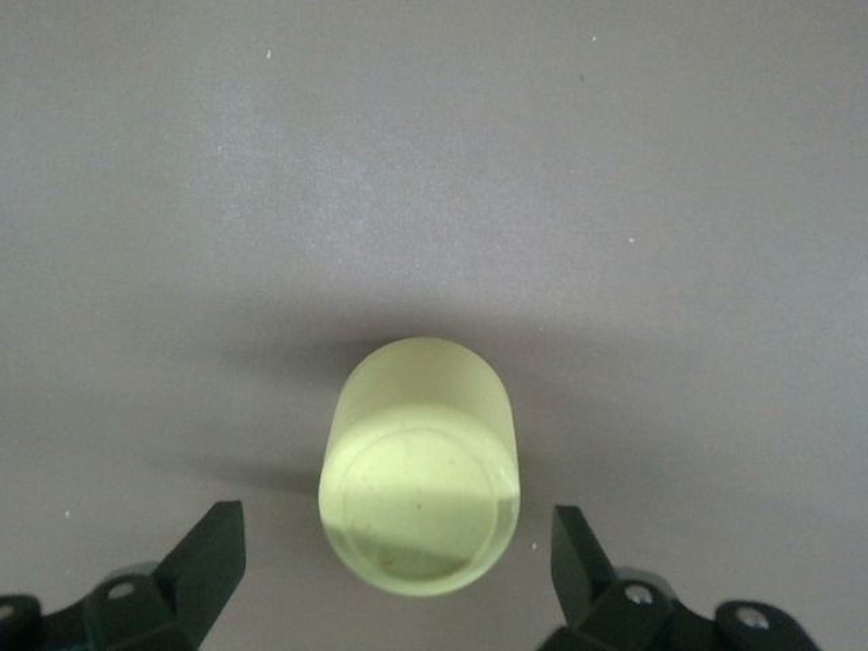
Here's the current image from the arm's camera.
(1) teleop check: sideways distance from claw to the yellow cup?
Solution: 6 mm right
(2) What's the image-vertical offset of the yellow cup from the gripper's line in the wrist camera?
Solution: 25 mm up
